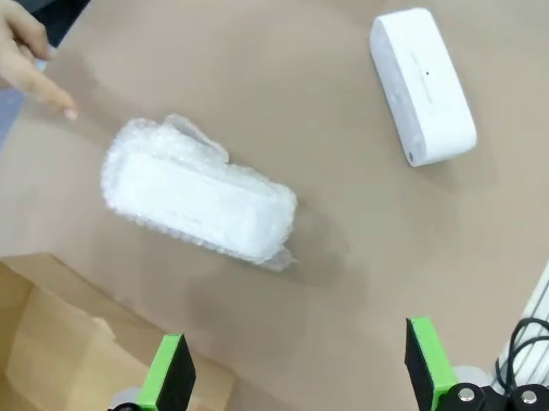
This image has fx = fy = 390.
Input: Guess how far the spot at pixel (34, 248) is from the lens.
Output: Approx. 37.9 cm.
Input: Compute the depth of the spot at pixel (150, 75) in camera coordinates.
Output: Approx. 38.3 cm.
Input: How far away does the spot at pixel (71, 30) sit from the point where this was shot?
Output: Approx. 39.4 cm.
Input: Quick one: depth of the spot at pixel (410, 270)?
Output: Approx. 35.8 cm.
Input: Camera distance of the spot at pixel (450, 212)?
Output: Approx. 35.9 cm.
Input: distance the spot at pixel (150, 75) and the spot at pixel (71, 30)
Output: Approx. 13.4 cm.
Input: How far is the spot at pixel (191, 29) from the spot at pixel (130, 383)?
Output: Approx. 37.3 cm.
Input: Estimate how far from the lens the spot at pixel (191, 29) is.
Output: Approx. 38.3 cm.
